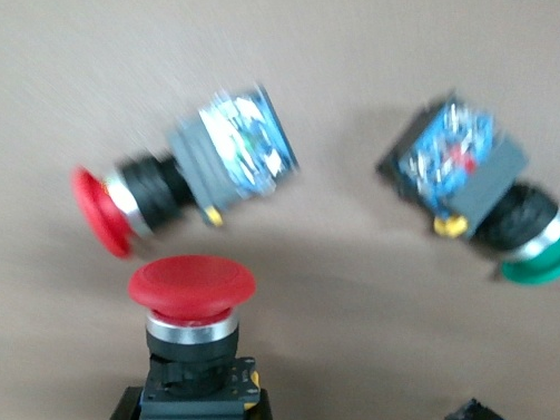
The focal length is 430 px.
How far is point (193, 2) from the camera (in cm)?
17.3
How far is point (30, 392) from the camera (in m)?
0.196
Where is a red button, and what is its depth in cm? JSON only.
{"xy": [197, 289], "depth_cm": 13.1}
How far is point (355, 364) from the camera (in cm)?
19.9
